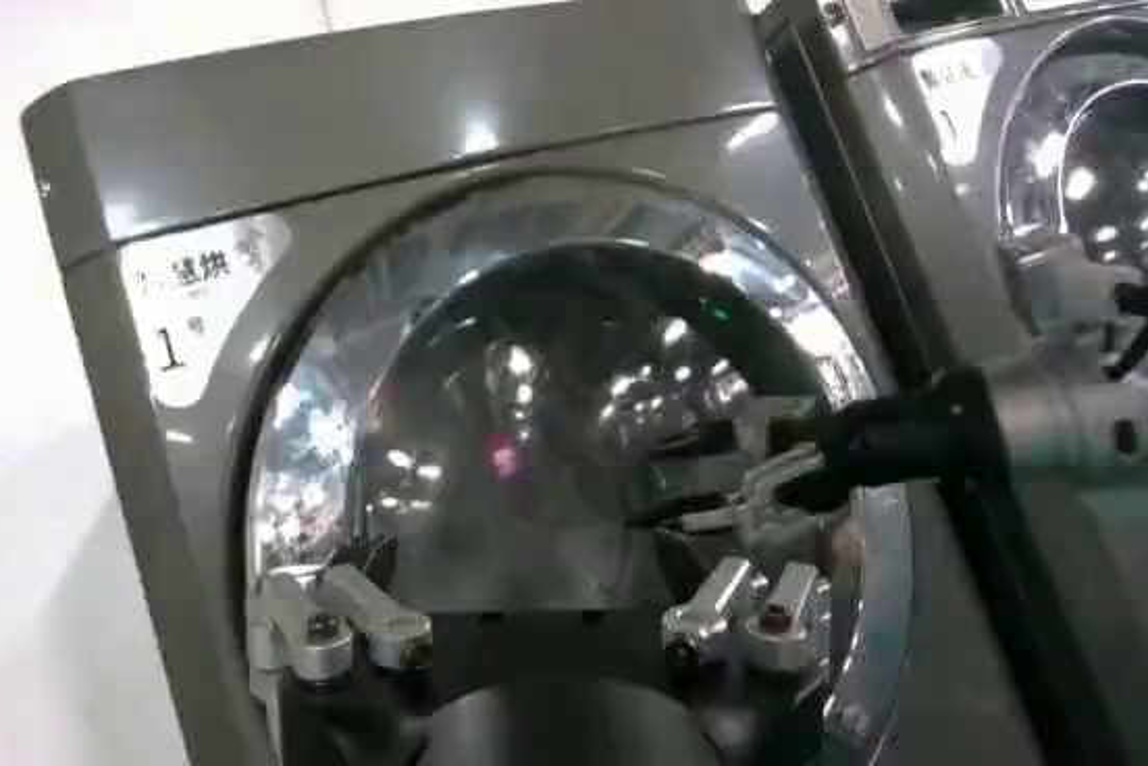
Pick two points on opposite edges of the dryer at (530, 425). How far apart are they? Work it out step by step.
True span ≈ 65.3 cm
Endpoints: (129, 532), (877, 334)
Apparent span = √((877 − 129)² + (532 − 334)²) = 774 px
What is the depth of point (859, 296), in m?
0.654
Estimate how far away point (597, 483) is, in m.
0.560
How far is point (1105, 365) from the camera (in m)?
0.323
